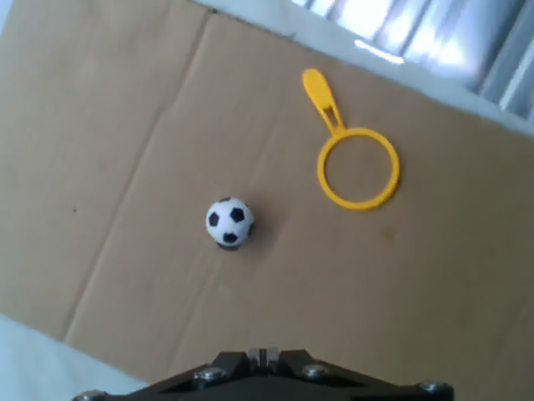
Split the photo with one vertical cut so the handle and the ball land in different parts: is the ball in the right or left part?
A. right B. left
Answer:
B
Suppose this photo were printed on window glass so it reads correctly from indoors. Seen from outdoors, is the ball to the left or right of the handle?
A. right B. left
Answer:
A
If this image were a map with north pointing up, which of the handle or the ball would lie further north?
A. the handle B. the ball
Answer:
A
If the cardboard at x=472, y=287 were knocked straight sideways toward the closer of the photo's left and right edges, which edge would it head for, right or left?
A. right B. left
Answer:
A
